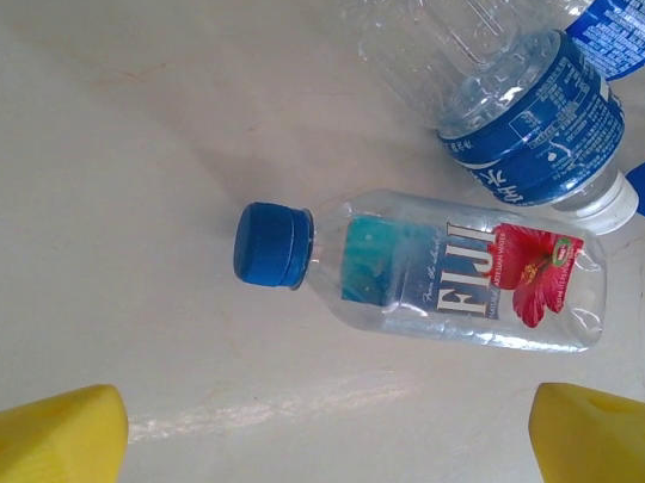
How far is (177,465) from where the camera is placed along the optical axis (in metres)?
0.201

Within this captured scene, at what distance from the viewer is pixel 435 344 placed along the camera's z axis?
0.238 meters

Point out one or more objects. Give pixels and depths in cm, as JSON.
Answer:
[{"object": "blue-label bottle", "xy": [534, 116], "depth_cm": 17.2}, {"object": "Fiji bottle", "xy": [462, 295], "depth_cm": 17.7}]

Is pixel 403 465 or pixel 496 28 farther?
pixel 403 465

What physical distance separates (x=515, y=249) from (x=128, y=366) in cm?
16.2

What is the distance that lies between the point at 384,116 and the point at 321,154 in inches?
1.40

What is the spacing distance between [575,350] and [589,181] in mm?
74

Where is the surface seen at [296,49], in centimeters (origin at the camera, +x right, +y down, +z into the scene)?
(-1.1, -8.3, 20.1)

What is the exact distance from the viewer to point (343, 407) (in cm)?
22.5

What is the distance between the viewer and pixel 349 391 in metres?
0.225

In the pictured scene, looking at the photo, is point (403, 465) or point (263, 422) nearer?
point (263, 422)

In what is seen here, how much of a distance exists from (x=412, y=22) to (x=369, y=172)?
7.2 cm

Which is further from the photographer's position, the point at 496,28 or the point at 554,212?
the point at 554,212

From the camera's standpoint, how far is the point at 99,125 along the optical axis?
179 mm

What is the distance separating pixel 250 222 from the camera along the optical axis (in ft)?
0.537

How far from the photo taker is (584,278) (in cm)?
20.4

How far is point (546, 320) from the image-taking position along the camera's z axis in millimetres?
197

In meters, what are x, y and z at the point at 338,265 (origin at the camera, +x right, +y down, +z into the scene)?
(0.006, 0.009, 0.172)
